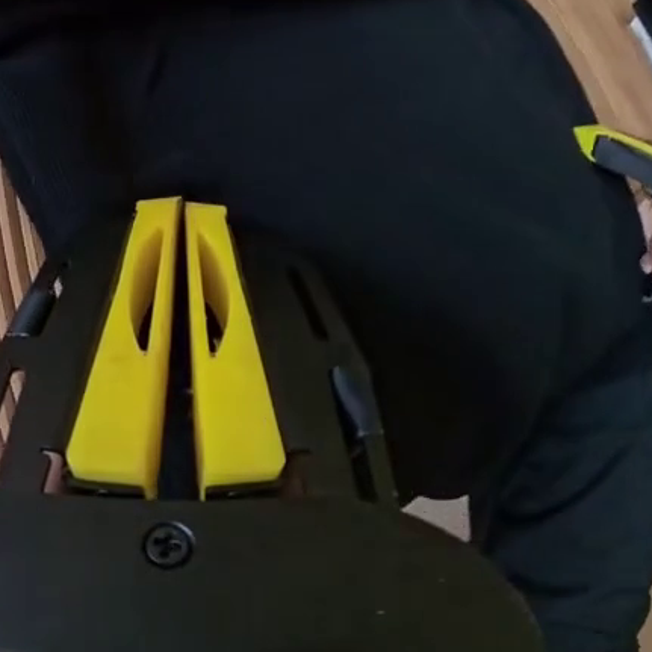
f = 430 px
Quick one: pixel (226, 55) nearer the lens than pixel (454, 49)? (yes/no)
Yes.
Between pixel (8, 74) and pixel (226, 55), how far is it?
12.3 cm.
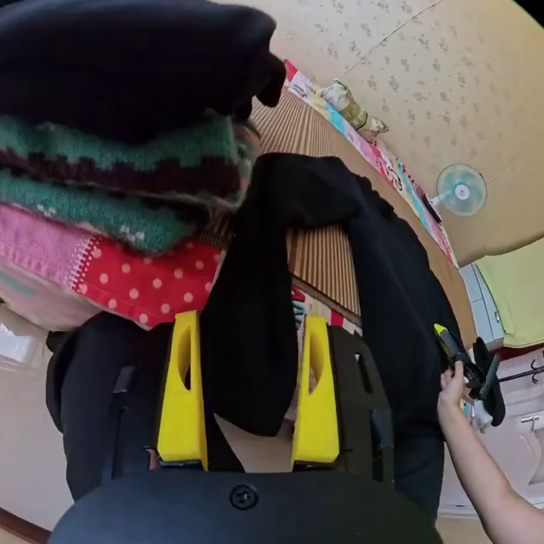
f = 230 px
Quick one: pixel (406, 188) nearer the lens than pixel (457, 310)? (yes/no)
No.
Between pixel (459, 306) and pixel (346, 248), how far is it?
108.4 cm.
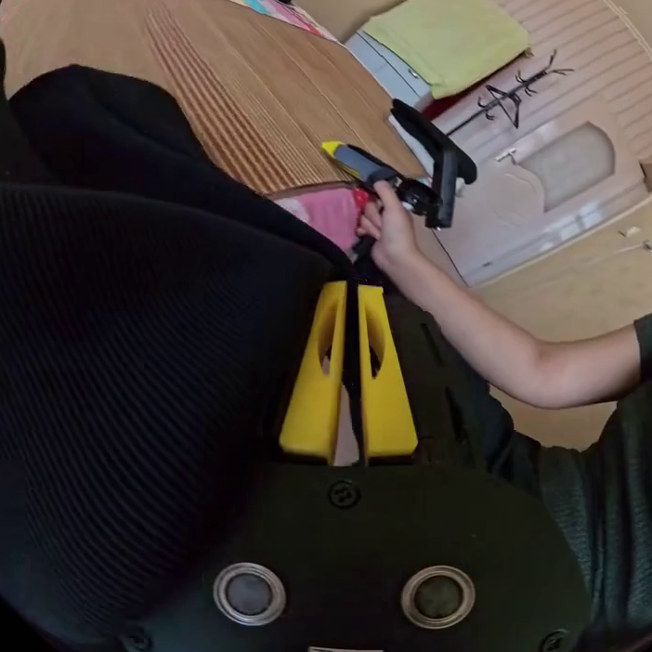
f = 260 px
Quick one: pixel (554, 180) nearer the lens than pixel (249, 172)? (yes/no)
No.
Between pixel (554, 180) and pixel (249, 172), how far is it?
290.4 cm.
